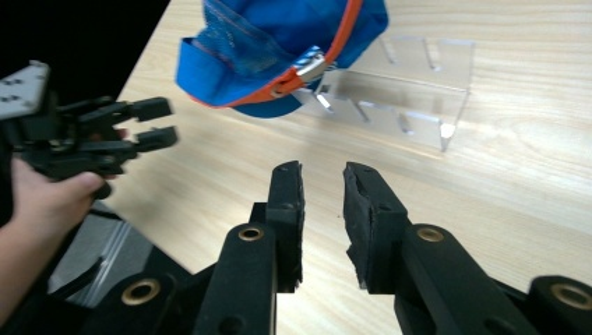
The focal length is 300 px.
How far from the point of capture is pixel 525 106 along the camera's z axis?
0.250 metres

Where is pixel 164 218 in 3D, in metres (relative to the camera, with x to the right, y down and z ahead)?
(-0.178, 0.070, 0.410)

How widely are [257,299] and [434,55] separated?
0.316 m

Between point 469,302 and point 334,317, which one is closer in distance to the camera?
point 469,302

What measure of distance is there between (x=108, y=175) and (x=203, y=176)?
0.376 ft

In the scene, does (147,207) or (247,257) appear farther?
(147,207)

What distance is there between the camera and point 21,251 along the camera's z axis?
318mm

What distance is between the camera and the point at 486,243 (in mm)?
234

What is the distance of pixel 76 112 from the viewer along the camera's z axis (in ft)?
1.041

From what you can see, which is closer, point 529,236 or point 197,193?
point 529,236

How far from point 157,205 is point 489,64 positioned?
0.425 meters

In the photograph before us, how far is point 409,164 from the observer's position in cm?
28.0

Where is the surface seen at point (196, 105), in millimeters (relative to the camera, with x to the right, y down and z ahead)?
(-147, -92, 449)

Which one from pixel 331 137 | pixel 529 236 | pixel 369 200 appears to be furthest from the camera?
pixel 331 137

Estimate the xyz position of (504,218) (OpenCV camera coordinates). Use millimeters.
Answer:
(162, 40, 234)

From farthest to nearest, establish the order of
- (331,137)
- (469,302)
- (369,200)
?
(331,137), (369,200), (469,302)

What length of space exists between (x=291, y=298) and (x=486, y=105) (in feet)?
0.825

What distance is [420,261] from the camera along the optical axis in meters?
0.061

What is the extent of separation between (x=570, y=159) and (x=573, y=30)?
0.114 metres

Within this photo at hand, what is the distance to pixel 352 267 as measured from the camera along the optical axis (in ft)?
0.906

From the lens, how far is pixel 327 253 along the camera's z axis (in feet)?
0.953

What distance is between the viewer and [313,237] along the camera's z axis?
0.302 metres

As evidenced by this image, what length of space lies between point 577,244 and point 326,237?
0.188 meters
